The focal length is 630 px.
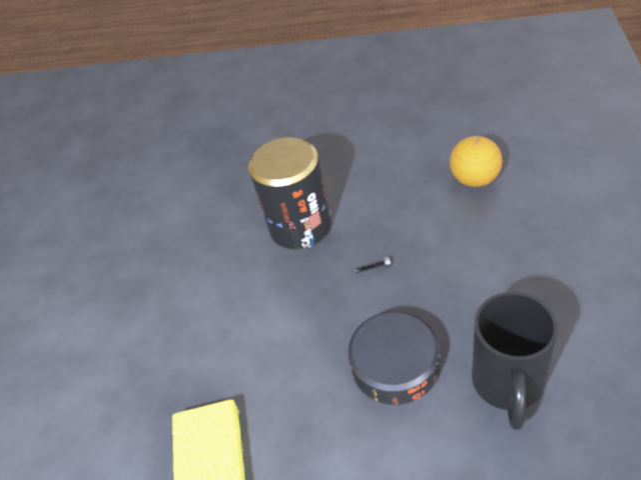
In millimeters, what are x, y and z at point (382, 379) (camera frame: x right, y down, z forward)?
(55, 125, 560)

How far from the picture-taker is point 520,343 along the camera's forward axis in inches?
22.96

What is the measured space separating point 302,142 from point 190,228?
0.630 ft

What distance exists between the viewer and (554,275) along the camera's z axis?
0.64 metres

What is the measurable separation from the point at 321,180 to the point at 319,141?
0.584 ft

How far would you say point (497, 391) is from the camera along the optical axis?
0.54m

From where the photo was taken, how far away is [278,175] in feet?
2.11

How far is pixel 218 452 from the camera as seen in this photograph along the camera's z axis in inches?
21.71

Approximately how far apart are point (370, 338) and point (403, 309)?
0.07m

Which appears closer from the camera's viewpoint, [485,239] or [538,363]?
[538,363]

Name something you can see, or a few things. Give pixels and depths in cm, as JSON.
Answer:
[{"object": "mug", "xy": [513, 336], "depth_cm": 58.0}, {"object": "can", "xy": [395, 357], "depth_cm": 57.2}]

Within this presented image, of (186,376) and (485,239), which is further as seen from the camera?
(485,239)

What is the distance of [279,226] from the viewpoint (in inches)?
27.23

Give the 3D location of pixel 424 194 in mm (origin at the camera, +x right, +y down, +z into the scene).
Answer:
(124, -54, 748)

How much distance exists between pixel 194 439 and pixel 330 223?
0.930 ft

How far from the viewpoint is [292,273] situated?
0.70 m

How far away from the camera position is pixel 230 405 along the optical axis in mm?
579

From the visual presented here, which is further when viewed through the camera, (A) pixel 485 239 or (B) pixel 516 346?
(A) pixel 485 239
